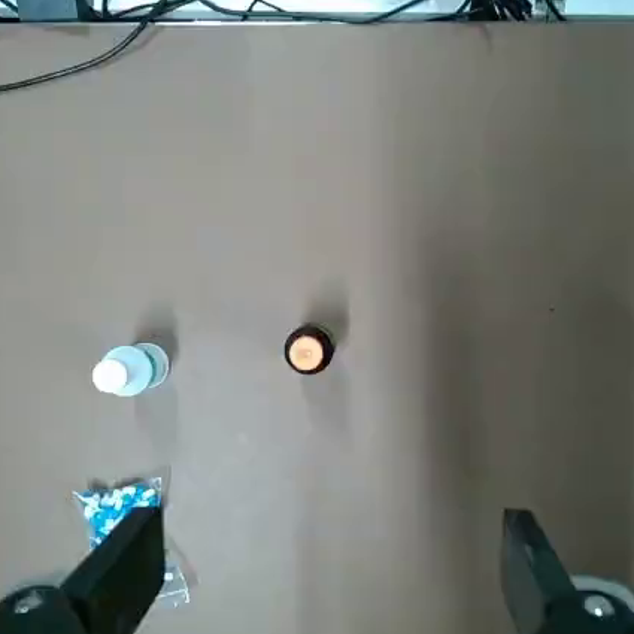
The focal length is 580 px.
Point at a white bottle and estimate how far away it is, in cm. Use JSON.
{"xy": [130, 370], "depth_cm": 50.7}
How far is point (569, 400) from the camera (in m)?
0.612
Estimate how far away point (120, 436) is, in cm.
59.6
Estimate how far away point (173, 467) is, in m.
0.599
